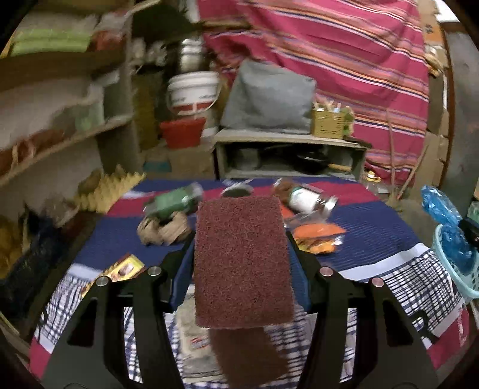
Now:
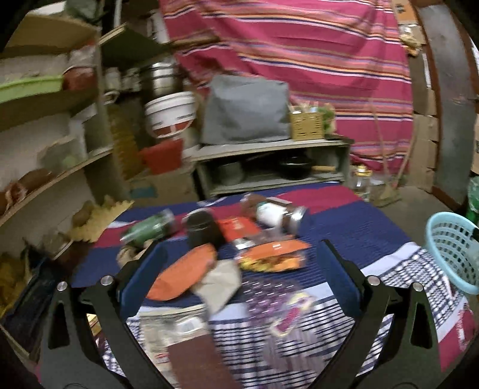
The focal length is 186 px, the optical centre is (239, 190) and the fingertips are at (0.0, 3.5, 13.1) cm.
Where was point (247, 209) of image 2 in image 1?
[280, 193]
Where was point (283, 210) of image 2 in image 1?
[317, 197]
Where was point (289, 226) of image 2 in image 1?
[323, 213]
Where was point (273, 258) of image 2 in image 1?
[311, 240]
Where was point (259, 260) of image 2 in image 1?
[297, 241]
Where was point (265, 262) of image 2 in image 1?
[302, 243]
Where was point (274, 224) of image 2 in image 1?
[308, 209]
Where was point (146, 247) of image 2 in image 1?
[173, 219]
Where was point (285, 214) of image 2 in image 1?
[318, 202]
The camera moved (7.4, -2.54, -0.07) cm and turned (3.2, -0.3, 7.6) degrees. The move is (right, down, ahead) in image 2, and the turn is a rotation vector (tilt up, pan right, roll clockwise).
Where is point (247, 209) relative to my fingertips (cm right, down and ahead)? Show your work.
In image 1: (280, 193)
Lens distortion: small
With the camera's turn undone = (280, 193) rotated by (-3.2, 0.3, -7.6) degrees = (282, 198)
Parallax in x = 282 - 247 = 35 px
Pixels from centre = 282 - 239 = 43 px
Depth = (focal length × move right - pixels from centre × move ahead) / parallax = (186 × 7.4 - 43 × (-0.07)) / 35 = (1376.4 - (-3.01)) / 35 = 1379.41 / 35 = 39.4 cm
Right of the camera = (x - centre x) × depth / focal length = (247 - 239) × 39.4 / 186 = 1.7 cm
Down from the camera = (y - centre y) × depth / focal length = (209 - 190) × 39.4 / 186 = 4.0 cm
From the fingertips = (right, down, depth) - fingertips = (1.7, 4.0, 39.4) - (0.0, 3.5, 13.1) = (1.7, 0.5, 26.3) cm
Would closing now pinch that exact spot? no
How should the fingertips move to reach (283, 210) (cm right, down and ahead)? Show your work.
In image 1: (317, 197)
Lens distortion: too large to triangulate
Depth by eye ≈ 33.7 cm
Right of the camera ≈ 8.2 cm
Down from the camera ≈ 3.7 cm
From the fingertips = (right, down, depth) - fingertips = (8.2, 3.7, 33.7) - (0.0, 3.5, 13.1) = (8.2, 0.2, 20.6) cm
Would closing now pinch that exact spot? no
